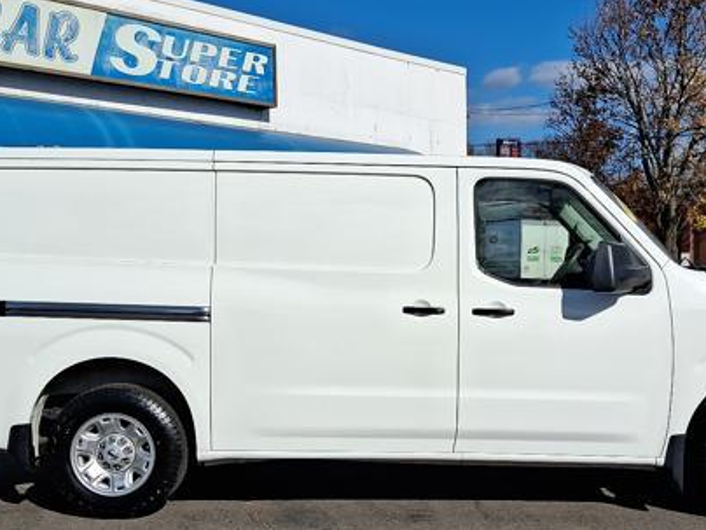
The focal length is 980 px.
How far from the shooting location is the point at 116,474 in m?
5.72

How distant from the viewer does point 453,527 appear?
5441 millimetres

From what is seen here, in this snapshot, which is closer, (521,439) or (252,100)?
(521,439)

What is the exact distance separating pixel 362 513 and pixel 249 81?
45.8 ft

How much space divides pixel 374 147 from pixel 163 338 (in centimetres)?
1548

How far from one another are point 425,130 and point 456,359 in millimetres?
17483

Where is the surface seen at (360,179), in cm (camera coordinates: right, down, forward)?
(5, -49, 565)

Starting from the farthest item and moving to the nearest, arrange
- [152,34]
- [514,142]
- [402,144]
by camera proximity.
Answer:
[514,142] → [402,144] → [152,34]

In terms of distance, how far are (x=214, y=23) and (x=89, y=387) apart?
13.7 m

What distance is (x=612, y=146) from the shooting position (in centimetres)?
3730

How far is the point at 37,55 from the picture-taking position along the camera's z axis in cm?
1551

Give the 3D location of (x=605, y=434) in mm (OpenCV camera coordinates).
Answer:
(1431, 959, 5435)

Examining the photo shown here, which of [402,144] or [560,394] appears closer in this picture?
[560,394]

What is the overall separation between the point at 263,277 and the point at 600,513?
2427 mm

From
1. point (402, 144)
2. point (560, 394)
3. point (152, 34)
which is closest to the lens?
point (560, 394)

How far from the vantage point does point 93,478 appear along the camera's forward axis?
18.7ft

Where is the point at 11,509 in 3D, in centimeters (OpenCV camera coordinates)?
(-204, 147, 598)

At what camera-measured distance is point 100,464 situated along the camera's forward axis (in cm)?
572

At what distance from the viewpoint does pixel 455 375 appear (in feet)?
18.0

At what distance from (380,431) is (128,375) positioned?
1.51m

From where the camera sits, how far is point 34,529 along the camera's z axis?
5535mm

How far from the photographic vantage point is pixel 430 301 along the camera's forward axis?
5.51 meters

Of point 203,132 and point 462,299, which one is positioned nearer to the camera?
point 462,299
